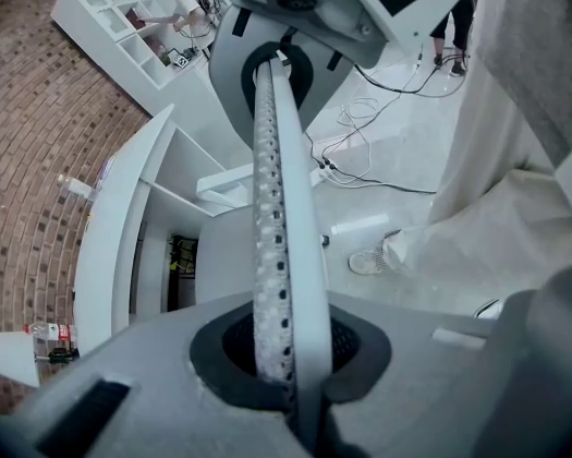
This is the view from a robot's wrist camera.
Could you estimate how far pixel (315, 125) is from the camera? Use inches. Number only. 43.6
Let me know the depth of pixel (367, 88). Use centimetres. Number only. 104.6
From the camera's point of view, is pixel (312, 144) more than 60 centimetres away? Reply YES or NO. YES
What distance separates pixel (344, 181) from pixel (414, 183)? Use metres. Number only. 0.414
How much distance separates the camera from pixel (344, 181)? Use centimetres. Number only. 92.5
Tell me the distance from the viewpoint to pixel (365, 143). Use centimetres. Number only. 93.9
